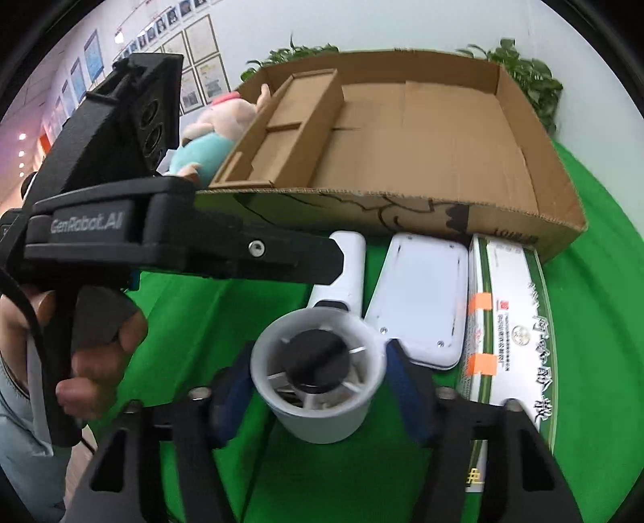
Question: Which is farther from the spot the photo was taken from, point (254,293) or point (368,367)?
Answer: Point (254,293)

Question: What's the distance from my viewpoint to point (285,297)?
Answer: About 7.5 inches

Question: distance from point (285,297) to point (254,293)?
Answer: About 1.1 inches

Question: Is it more than 5 inches from the camera to point (249,361)? Yes or no?
Answer: No

Question: Does the gap between the lens and point (327,369) exceed 5.1 inches? Yes or no?
Answer: No

Question: the depth at point (265,302)?
Answer: About 7.5 inches

Question: Compute the norm of the vector from point (249,361) to point (265,302).
Answer: About 3.8 inches

